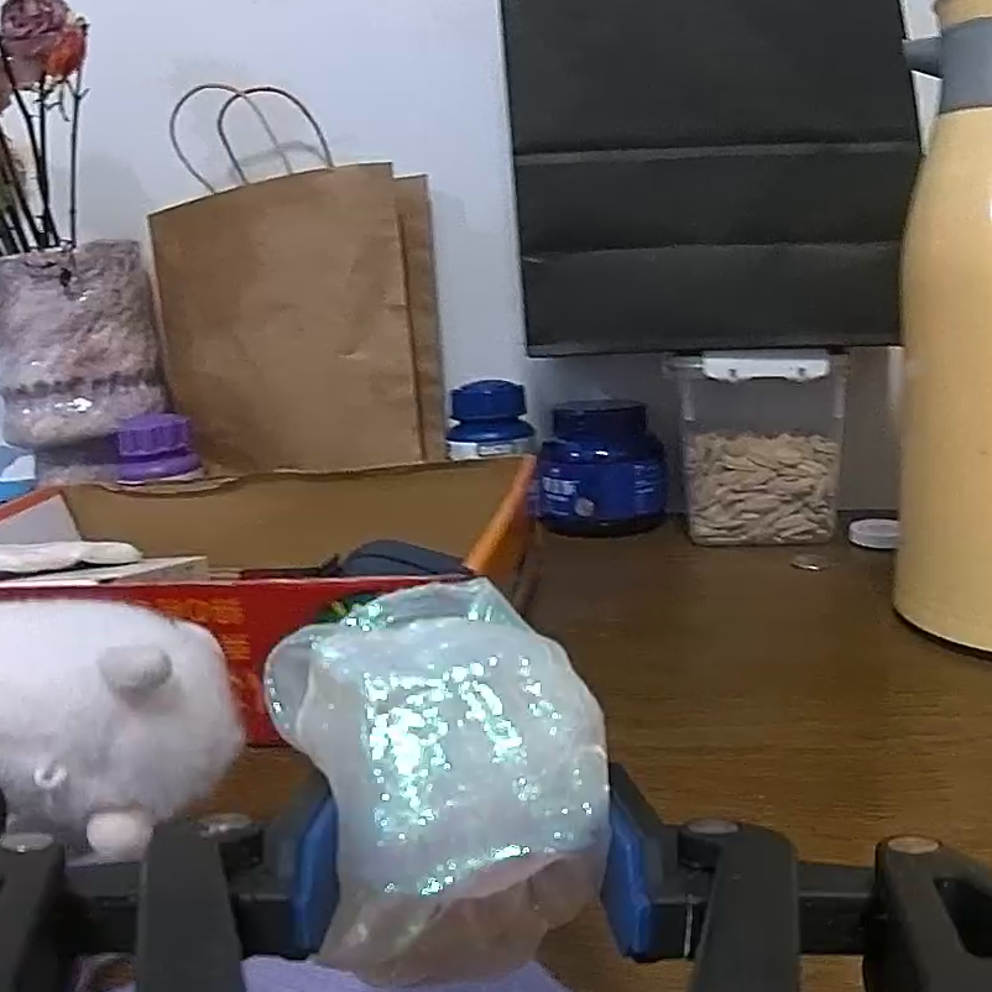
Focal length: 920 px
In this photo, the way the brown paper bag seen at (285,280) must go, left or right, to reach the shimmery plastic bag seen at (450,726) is right.
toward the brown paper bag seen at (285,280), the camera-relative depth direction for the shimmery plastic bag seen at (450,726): farther
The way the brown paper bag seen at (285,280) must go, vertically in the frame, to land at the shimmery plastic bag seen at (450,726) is down.
